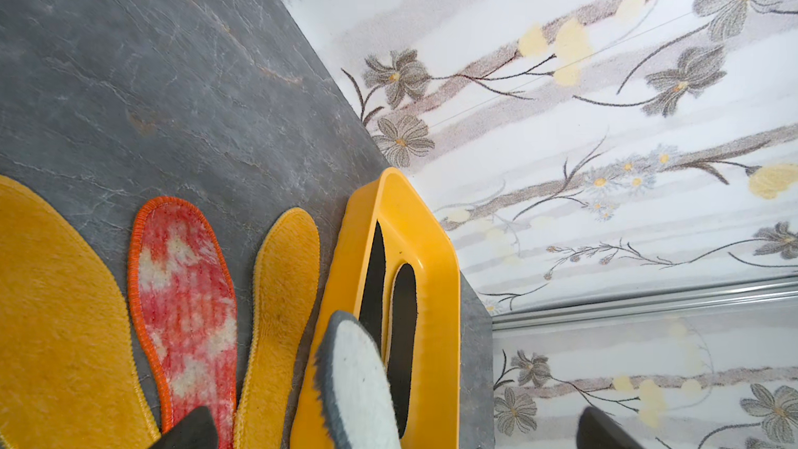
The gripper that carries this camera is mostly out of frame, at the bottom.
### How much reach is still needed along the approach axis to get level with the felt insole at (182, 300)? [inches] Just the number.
5.7

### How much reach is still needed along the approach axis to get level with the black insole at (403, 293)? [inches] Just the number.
14.5

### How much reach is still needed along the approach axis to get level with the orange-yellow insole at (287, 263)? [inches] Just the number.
9.3

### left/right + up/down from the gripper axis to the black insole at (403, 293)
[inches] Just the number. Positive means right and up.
[0.2, -9.2]

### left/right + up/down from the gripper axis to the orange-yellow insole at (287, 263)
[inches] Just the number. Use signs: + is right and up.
[-4.4, -4.0]

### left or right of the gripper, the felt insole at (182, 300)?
left

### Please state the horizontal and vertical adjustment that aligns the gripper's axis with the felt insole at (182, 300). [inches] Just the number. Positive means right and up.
[-6.3, -2.9]

